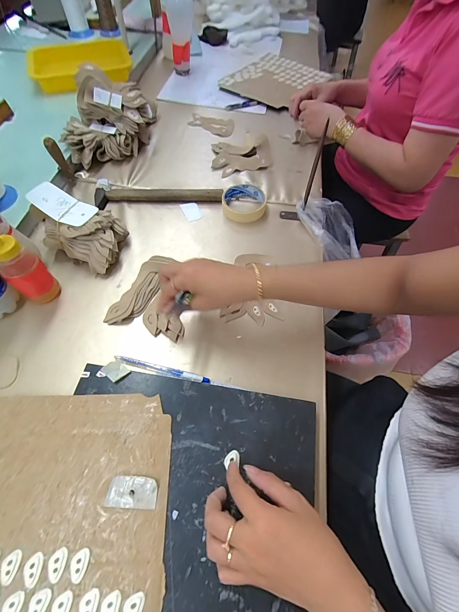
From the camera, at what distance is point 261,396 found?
0.374 metres

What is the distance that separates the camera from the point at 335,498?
359mm

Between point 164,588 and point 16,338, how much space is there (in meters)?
0.365

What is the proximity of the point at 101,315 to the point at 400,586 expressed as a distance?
18.93 inches

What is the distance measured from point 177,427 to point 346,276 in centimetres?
28.3

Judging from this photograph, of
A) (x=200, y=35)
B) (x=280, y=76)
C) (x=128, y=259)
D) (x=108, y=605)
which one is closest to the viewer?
(x=108, y=605)

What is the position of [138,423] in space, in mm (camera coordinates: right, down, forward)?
(-109, 140, 349)

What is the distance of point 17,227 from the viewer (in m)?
0.556

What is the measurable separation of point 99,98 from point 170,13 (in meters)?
0.383

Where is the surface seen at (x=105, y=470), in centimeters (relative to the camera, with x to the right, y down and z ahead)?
(-13.6, 18.1, 32.2)

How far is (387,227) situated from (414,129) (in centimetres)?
28.2

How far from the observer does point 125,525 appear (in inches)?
11.78

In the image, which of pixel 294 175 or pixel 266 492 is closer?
pixel 266 492

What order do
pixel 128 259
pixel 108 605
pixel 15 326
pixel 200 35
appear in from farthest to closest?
pixel 200 35 → pixel 128 259 → pixel 15 326 → pixel 108 605

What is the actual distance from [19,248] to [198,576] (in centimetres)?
42.8

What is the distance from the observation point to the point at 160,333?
0.437 m

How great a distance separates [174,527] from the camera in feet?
0.994

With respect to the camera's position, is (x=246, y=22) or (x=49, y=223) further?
(x=246, y=22)

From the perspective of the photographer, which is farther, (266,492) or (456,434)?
(266,492)

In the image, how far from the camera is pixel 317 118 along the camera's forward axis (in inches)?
26.00

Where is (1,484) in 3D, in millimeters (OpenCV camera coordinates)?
(-243, 191, 313)

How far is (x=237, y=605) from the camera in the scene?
0.902 feet

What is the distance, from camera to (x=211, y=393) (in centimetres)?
37.4
